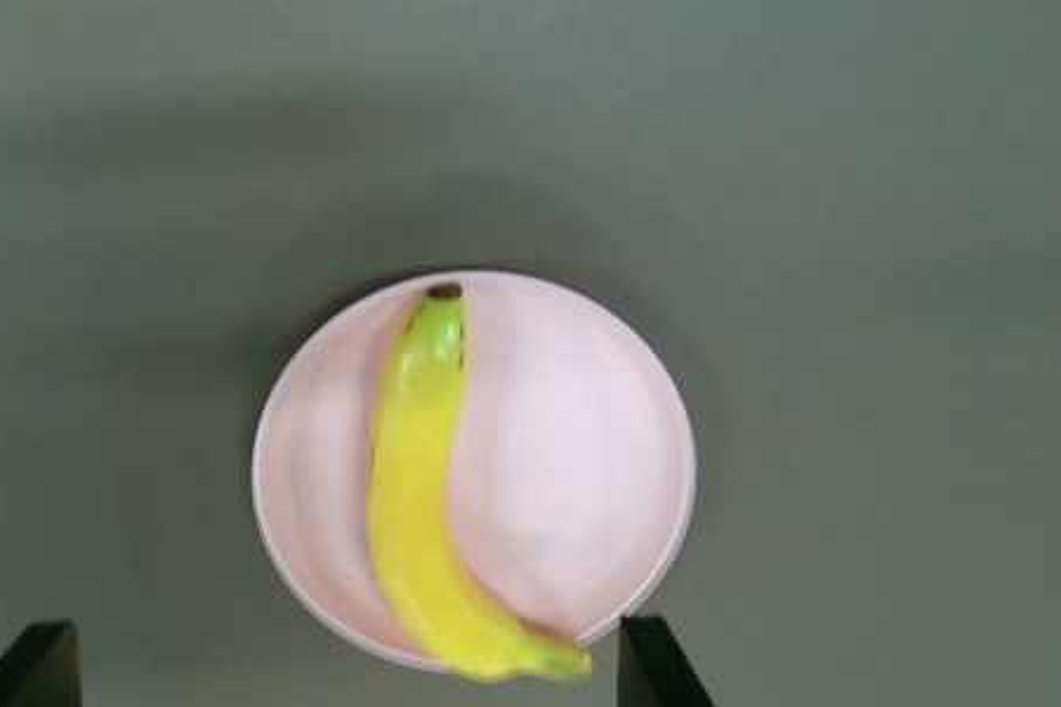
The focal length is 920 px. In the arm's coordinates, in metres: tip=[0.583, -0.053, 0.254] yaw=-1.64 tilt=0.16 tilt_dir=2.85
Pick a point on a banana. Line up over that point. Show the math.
Banana: at (446, 613)
Going straight down, the gripper lands at: (396, 291)
Error right in the picture ≈ 0.020 m
Error up in the picture ≈ -0.151 m
Picture right, in the arm's axes = (cos(yaw), sin(yaw)) = (cos(-1.64), sin(-1.64)) = (-0.069, -0.998)
Picture up, in the arm's axes = (-sin(yaw), cos(yaw)) = (0.998, -0.069)
Move = error right · picture right + error up · picture up = 0.020 · (-0.069, -0.998) + (-0.151) · (0.998, -0.069) = (-0.152, -0.010) m
Goal = tip + move = (0.583, -0.053) + (-0.152, -0.010) = (0.431, -0.063) m
Distance to move = √((-0.152)² + (-0.010)²) = 0.152 m
Lined up to begin with (within 0.02 m)? 0.152 ≥ 0.02, so no
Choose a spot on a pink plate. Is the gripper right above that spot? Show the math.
Pink plate: at (574, 460)
Going straight down, the gripper lands at: (396, 291)
Error right in the picture ≈ 0.081 m
Error up in the picture ≈ -0.087 m
Picture right, in the arm's axes = (cos(yaw), sin(yaw)) = (cos(-1.64), sin(-1.64)) = (-0.069, -0.998)
Picture up, in the arm's axes = (-sin(yaw), cos(yaw)) = (0.998, -0.069)
Move = error right · picture right + error up · picture up = 0.081 · (-0.069, -0.998) + (-0.087) · (0.998, -0.069) = (-0.092, -0.075) m
Goal = tip + move = (0.583, -0.053) + (-0.092, -0.075) = (0.491, -0.128) m
Distance to move = √((-0.092)² + (-0.075)²) = 0.119 m
Lined up (within 0.02 m)? 0.119 ≥ 0.02, so no
